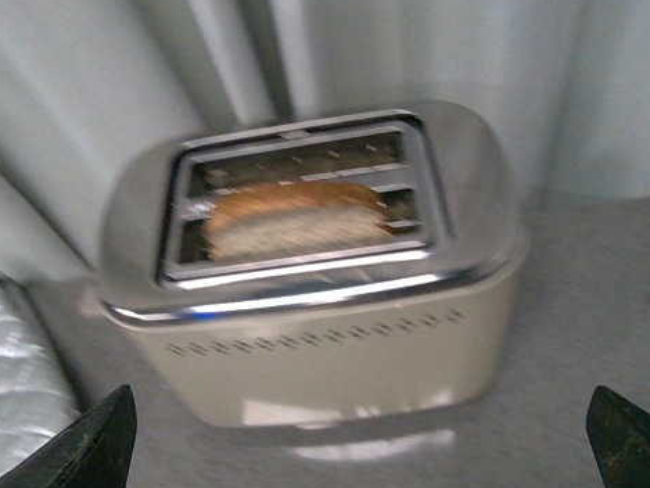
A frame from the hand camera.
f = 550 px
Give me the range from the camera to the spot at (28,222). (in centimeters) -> 50.5 cm
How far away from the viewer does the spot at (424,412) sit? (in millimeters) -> 420 mm
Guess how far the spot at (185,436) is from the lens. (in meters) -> 0.437 m
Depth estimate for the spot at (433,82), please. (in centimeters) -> 46.4 cm
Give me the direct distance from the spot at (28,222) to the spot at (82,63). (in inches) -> 7.9 in
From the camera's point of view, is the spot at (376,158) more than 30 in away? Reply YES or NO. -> NO
